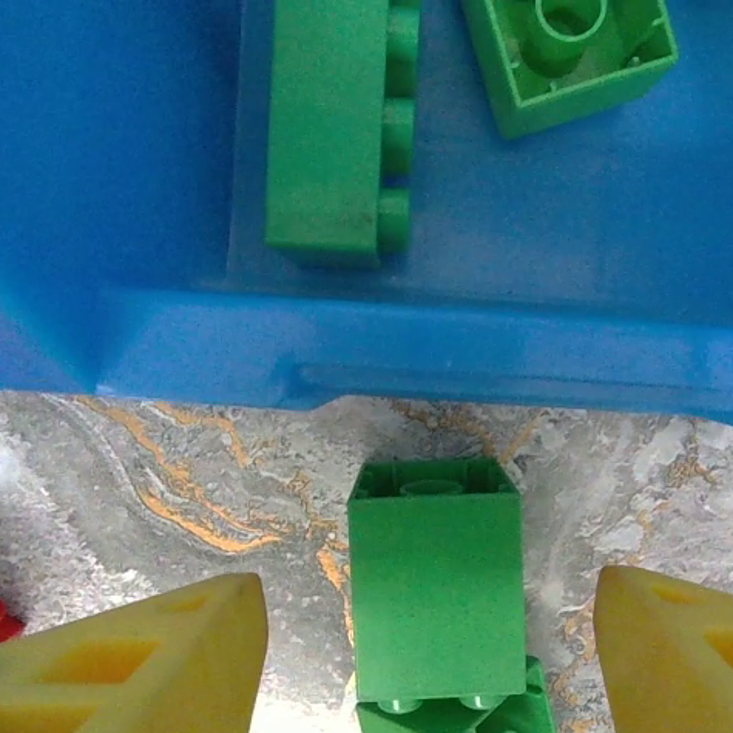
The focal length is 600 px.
- Imagine someone sliding the green brick at column 341, row 116 over to the blue bin at column 698, row 247. Right or left, in the image?
- right
- Based on the photo, is the green lego at column 439, row 602 too wide to grip with fingers that open to 0.01 metres?
- yes
- In the wrist camera image, does the blue bin at column 698, row 247 need to be moved right or left to be at the green lego at column 439, row 602?
- left
- vertically in the picture, does the blue bin at column 698, row 247 go down or up to reach the green brick at column 341, row 116?
- up
- In screen terms, is the green brick at column 341, row 116 up or down from the green lego at column 439, row 602?
- up
